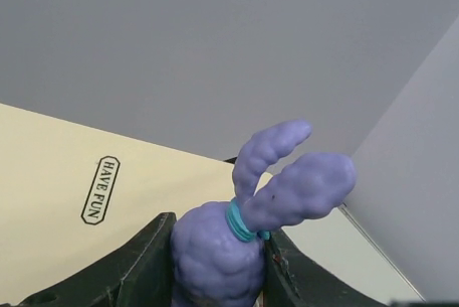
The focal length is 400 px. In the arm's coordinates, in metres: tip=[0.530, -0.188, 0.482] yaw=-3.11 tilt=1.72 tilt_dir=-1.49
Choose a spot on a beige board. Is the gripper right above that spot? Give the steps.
Beige board: at (2, 232)
Spot straight below the gripper: (217, 226)
Error right in the picture ≈ -0.078 m
Error up in the picture ≈ -0.001 m
Picture right, in the arm's axes = (cos(yaw), sin(yaw)) = (cos(-3.11), sin(-3.11)) = (-1.000, -0.032)
Picture up, in the arm's axes = (-sin(yaw), cos(yaw)) = (0.032, -1.000)
Move = error right * picture right + error up * picture up = -0.078 * (-1.000, -0.032) + (-0.001) * (0.032, -1.000) = (0.078, 0.003) m
New position = tip + move = (0.530, -0.188) + (0.078, 0.003) = (0.608, -0.185) m
Length of the move = sqrt(0.078^2 + 0.003^2) = 0.078 m
Lined up (within 0.02 m)? 0.078 >= 0.02, so no
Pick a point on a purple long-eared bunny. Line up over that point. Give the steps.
Purple long-eared bunny: at (216, 239)
Spot straight below the gripper: (217, 226)
Error right in the picture ≈ -0.006 m
Error up in the picture ≈ -0.024 m
Picture right, in the arm's axes = (cos(yaw), sin(yaw)) = (cos(-3.11), sin(-3.11)) = (-1.000, -0.032)
Picture up, in the arm's axes = (-sin(yaw), cos(yaw)) = (0.032, -1.000)
Move = error right * picture right + error up * picture up = -0.006 * (-1.000, -0.032) + (-0.024) * (0.032, -1.000) = (0.005, 0.024) m
New position = tip + move = (0.530, -0.188) + (0.005, 0.024) = (0.535, -0.164) m
Length of the move = sqrt(0.005^2 + 0.024^2) = 0.025 m
Lined up already (within 0.02 m)? 0.025 >= 0.02, so no
